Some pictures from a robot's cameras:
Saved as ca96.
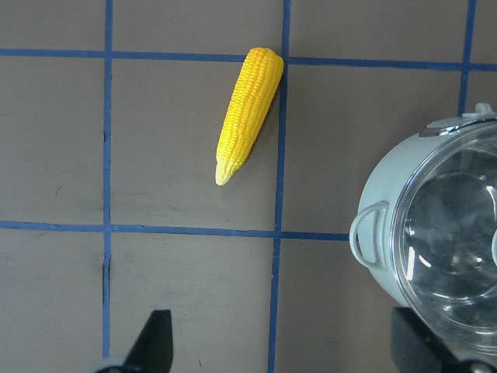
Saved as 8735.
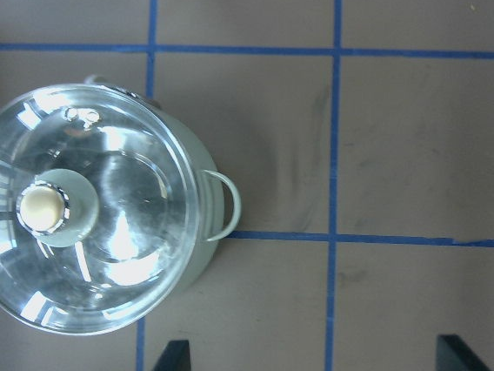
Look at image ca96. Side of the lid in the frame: right.
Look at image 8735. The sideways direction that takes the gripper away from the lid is right.
